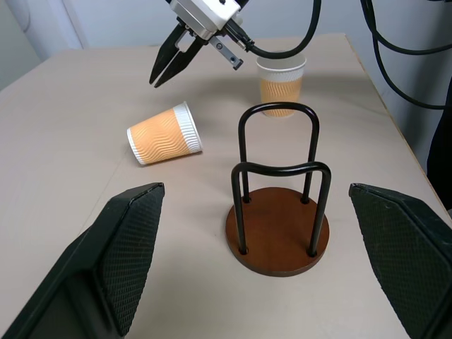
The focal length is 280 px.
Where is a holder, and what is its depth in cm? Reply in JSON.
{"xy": [284, 246], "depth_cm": 25.2}
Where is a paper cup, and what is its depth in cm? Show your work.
Position in the image: (168, 135)
Edges: (132, 149), (194, 126)
Span in the image = √((194 - 132)² + (149 - 126)²) = 66 px
True span ≈ 8.2 cm
Distance from the camera = focal length × true span / span in the image = 280 × 8.2 / 66 = 34.8 cm
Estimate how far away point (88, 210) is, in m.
0.330
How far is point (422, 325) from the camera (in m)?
0.066
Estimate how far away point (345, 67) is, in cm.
52.1
